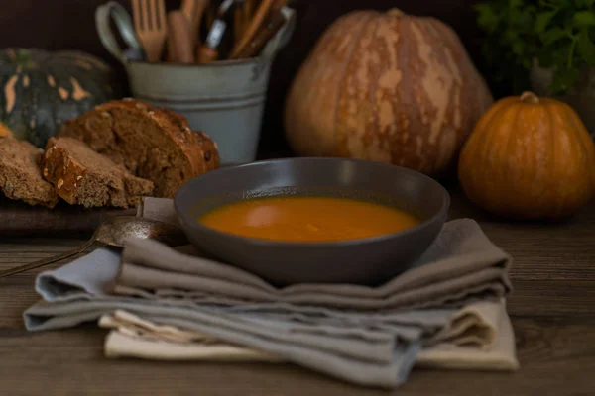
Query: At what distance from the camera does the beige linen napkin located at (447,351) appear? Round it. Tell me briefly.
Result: Its depth is about 64cm.
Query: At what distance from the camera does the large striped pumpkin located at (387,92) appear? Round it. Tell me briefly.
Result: Its depth is about 94cm.
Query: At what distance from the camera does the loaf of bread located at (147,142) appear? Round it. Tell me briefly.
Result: Its depth is about 90cm.
